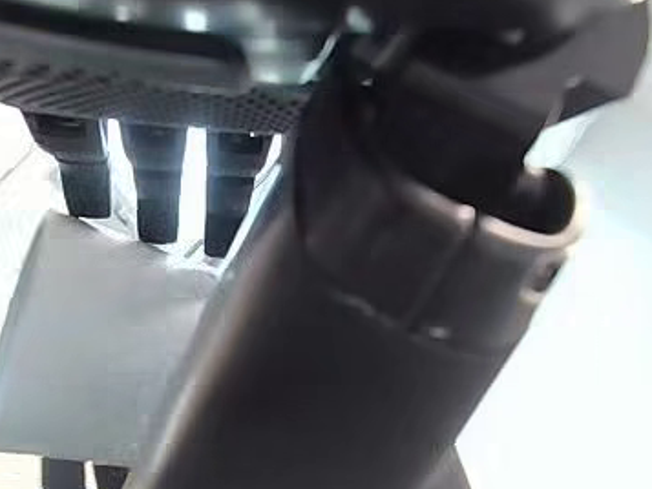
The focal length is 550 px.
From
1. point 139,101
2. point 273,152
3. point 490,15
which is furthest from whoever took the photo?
point 273,152

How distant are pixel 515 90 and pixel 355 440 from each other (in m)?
0.04

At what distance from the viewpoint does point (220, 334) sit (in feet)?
0.20

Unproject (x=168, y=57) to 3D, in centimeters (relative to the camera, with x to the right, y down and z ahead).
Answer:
(-1.5, -1.8, 5.1)

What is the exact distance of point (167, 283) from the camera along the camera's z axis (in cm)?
15.0

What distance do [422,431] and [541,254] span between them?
0.02m

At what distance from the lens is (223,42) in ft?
0.17

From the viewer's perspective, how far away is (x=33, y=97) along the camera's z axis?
7.3cm

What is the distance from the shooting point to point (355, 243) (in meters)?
0.05

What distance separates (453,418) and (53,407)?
5.09 inches

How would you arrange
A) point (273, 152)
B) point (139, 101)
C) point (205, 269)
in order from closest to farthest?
point (139, 101) < point (273, 152) < point (205, 269)

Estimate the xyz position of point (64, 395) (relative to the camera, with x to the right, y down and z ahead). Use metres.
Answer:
(-0.075, 0.043, 0.149)

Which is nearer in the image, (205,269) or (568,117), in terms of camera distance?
(568,117)

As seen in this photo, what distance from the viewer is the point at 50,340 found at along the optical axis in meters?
0.14

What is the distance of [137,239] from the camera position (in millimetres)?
149

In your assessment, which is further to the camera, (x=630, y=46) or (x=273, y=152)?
(x=273, y=152)

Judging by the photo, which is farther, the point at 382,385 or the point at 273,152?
the point at 273,152

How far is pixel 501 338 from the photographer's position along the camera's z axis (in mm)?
59

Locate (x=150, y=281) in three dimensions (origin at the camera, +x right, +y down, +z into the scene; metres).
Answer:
(-0.049, 0.010, 0.149)

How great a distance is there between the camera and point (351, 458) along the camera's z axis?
6.3cm

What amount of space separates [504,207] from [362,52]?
0.02m

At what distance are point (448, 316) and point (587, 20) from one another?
30mm

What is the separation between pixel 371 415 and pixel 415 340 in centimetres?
1.0
